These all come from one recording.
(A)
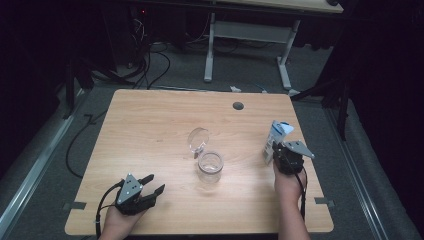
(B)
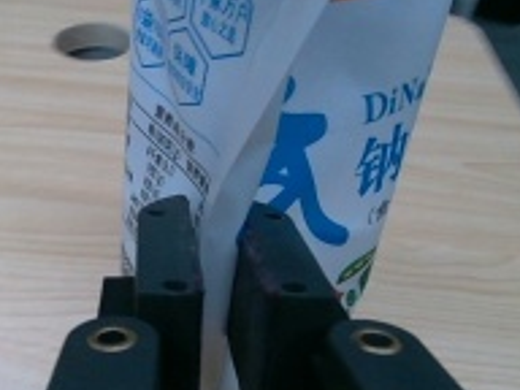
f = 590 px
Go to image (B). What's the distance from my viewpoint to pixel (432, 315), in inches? 9.2 in
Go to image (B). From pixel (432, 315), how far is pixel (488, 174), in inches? 4.0 in
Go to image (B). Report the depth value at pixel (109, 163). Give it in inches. 10.8 in
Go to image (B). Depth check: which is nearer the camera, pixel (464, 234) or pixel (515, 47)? pixel (464, 234)
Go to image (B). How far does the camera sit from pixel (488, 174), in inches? 12.1 in
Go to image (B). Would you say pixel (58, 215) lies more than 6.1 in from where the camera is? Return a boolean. true
